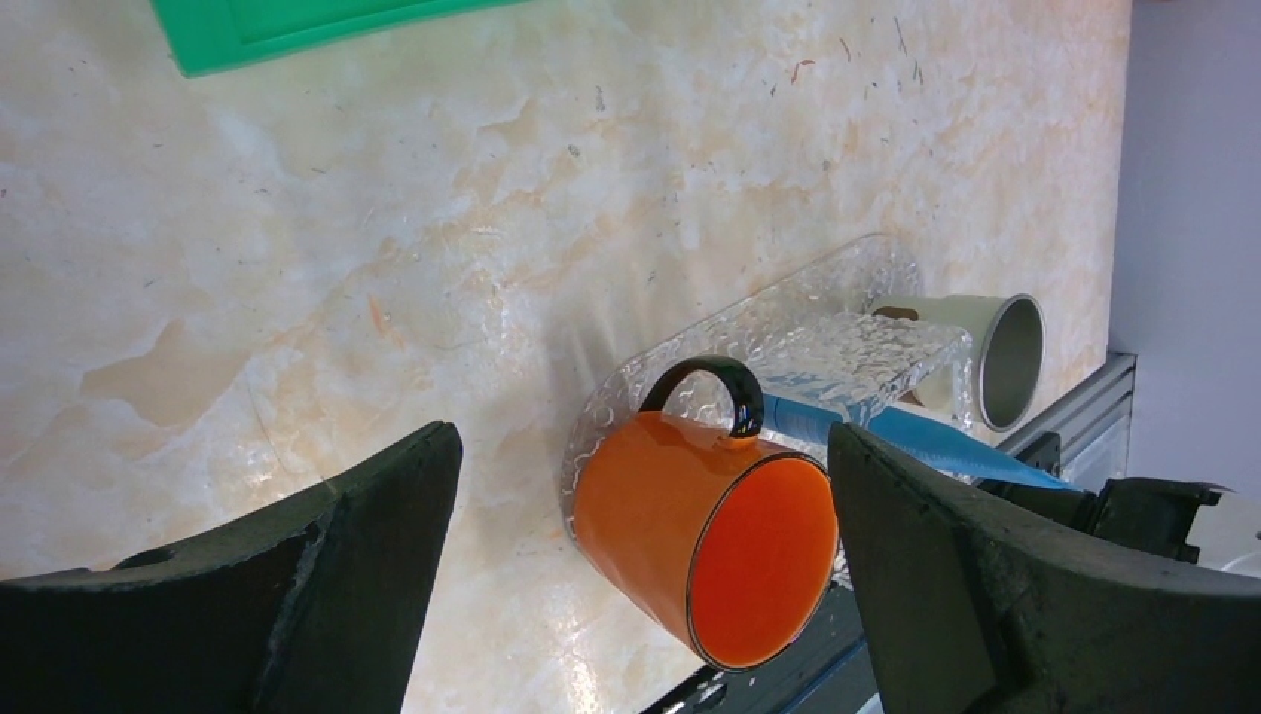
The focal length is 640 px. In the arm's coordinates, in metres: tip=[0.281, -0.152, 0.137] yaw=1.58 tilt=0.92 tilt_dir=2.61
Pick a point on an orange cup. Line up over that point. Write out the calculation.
Orange cup: at (668, 479)
Spot straight below the gripper: (459, 372)
Gap right in the image ≈ 0.061 m
Gap up in the image ≈ -0.039 m
Image right, in the arm's axes = (cos(yaw), sin(yaw)) = (cos(1.58), sin(1.58)) = (-0.009, 1.000)
Image up, in the arm's axes = (-sin(yaw), cos(yaw)) = (-1.000, -0.009)
Move = gap right · image right + gap up · image up = 0.061 · (-0.009, 1.000) + (-0.039) · (-1.000, -0.009) = (0.038, 0.061) m
Target = tip + move = (0.281, -0.152) + (0.038, 0.061) = (0.319, -0.091) m
Distance to move = √(0.038² + 0.061²) = 0.072 m
Lined up before moving (within 0.02 m)? 0.072 ≥ 0.02, so no
